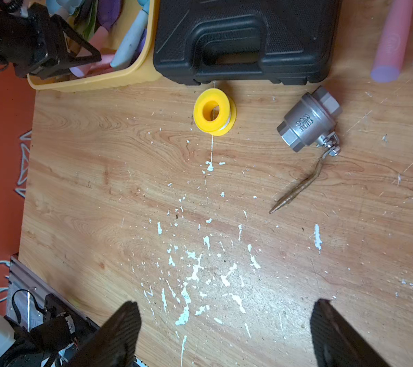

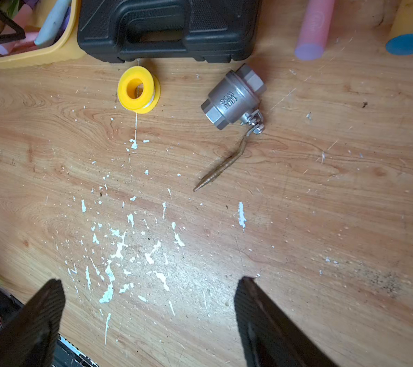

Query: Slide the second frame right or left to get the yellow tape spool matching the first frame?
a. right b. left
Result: a.
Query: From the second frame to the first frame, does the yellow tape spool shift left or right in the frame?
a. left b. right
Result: b.
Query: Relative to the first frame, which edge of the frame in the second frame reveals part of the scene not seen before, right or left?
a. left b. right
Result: b.
